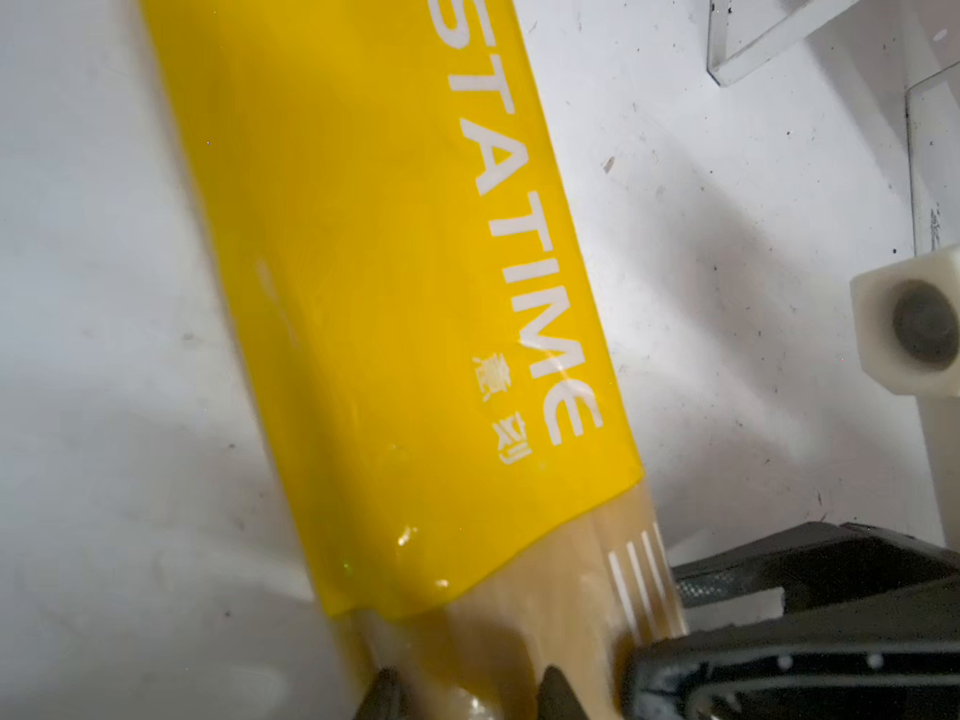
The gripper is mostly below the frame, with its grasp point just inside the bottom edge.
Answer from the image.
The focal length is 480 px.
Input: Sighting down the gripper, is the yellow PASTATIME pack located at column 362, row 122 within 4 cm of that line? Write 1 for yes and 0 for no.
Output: 0
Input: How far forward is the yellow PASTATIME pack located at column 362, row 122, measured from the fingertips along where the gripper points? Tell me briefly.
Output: About 4.3 cm.
